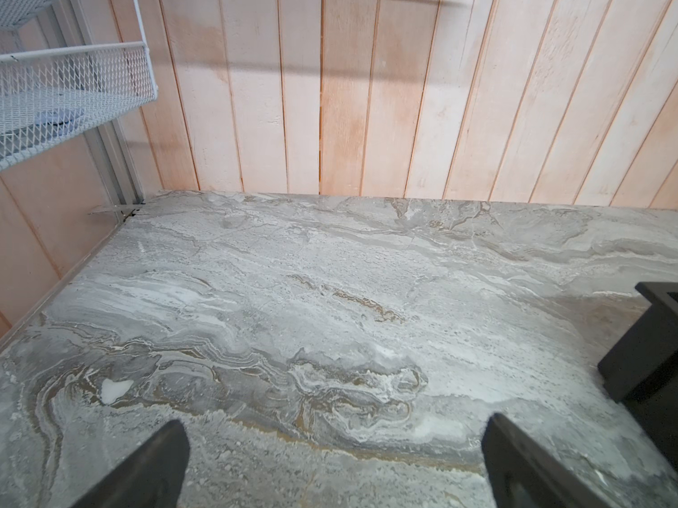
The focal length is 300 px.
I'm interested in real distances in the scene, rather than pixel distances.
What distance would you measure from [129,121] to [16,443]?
0.37 metres

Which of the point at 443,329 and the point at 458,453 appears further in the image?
the point at 443,329

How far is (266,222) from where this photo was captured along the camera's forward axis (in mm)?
394

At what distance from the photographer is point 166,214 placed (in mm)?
398

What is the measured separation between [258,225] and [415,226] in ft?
0.67

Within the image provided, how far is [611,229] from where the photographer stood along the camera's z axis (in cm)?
42.7

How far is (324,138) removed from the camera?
17.33 inches

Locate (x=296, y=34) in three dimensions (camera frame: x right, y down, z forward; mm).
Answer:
(-52, -251, 374)

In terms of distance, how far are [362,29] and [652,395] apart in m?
0.43

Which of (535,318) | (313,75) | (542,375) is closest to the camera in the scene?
(542,375)

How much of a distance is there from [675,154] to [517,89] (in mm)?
292

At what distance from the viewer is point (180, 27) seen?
0.36 metres

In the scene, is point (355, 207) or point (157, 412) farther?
point (355, 207)

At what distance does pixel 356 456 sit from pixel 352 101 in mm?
389

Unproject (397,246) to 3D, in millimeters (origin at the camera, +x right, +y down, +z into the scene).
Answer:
(70, -8, 366)

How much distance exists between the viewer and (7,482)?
16.7 cm

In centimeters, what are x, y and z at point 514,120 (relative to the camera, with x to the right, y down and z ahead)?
(25.2, -17.9, 44.3)

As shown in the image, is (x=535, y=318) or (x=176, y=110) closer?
(x=535, y=318)

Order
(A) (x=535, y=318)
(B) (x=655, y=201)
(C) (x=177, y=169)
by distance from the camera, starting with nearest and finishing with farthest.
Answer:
(A) (x=535, y=318) < (C) (x=177, y=169) < (B) (x=655, y=201)

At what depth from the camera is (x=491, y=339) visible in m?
0.27

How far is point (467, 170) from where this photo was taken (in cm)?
47.7

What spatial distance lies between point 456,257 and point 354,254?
0.393 feet

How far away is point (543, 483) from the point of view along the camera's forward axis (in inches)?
2.65
